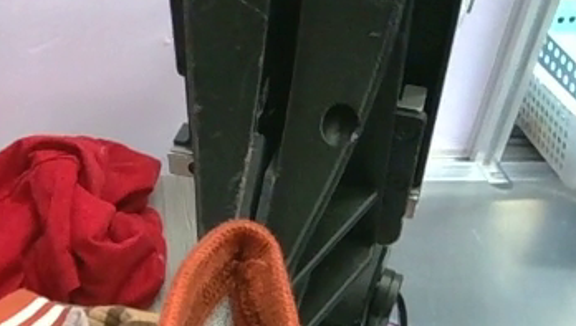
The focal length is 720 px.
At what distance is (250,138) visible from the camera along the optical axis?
17.3 centimetres

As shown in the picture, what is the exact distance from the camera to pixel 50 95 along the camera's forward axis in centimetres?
73.3

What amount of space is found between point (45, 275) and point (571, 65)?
22.26 inches

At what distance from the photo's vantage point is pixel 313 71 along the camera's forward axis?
167mm

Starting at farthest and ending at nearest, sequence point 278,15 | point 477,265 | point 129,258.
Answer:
point 477,265 > point 129,258 > point 278,15

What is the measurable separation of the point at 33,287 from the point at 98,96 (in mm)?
246

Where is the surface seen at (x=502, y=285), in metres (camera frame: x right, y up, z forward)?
(0.194, -0.115, 0.685)

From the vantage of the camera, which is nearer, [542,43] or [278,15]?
[278,15]

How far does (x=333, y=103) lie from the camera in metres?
0.168

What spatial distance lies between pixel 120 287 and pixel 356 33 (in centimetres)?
45.9

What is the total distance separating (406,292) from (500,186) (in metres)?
0.223

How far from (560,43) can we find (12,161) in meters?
0.569

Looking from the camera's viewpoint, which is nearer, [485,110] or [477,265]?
[477,265]

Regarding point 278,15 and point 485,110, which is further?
point 485,110

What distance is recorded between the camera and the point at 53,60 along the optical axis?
716 millimetres

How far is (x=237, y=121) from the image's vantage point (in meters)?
0.173

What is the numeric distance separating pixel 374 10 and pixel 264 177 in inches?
1.77

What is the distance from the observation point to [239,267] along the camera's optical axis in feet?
0.533

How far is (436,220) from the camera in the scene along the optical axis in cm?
75.9

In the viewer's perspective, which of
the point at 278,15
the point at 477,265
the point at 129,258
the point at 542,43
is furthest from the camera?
the point at 542,43

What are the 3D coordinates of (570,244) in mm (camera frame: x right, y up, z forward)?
(274, -83, 752)

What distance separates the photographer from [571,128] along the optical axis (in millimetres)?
783

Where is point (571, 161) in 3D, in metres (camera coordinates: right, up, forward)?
(0.292, -0.002, 0.808)
